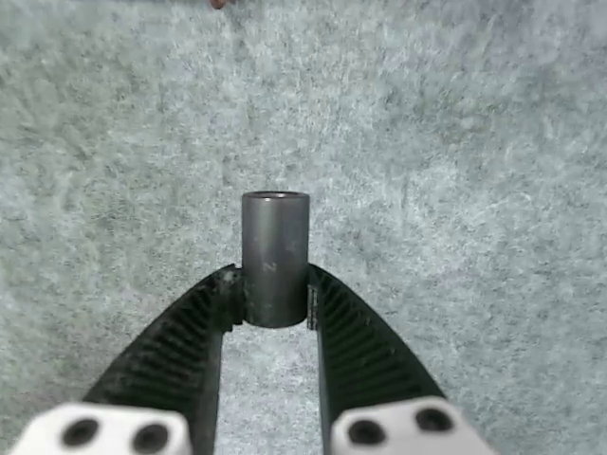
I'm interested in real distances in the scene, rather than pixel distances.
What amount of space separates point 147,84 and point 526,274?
0.601ft

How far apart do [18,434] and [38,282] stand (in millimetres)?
117

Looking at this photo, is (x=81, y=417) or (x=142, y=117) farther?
(x=142, y=117)

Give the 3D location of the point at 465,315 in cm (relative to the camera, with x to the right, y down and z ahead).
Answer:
(8.1, 4.6, 20.8)

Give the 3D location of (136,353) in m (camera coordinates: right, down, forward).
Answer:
(-0.035, 0.028, 0.093)

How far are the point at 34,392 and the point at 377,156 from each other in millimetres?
228

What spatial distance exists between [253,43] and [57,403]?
0.224 meters

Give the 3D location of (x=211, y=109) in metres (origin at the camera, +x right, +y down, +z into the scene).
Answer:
(-0.034, -0.044, 0.170)

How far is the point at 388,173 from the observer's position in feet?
0.587

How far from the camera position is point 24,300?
214mm

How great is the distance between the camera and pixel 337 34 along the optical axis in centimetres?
15.8

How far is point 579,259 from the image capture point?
0.638 ft

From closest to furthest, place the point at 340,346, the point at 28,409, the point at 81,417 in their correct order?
the point at 81,417 < the point at 340,346 < the point at 28,409

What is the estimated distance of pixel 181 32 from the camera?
0.159 metres

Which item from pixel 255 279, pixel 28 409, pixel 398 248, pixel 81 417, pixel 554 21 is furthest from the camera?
pixel 28 409

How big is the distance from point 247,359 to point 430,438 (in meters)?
0.162

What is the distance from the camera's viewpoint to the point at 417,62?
0.161 metres

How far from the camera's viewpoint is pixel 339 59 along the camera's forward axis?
0.161m

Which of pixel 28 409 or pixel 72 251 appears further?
pixel 28 409

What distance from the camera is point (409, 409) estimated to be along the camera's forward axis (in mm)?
79

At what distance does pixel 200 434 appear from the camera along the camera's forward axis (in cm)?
8.0

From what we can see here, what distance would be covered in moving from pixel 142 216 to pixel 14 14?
0.293ft

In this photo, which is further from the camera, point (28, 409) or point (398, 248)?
point (28, 409)
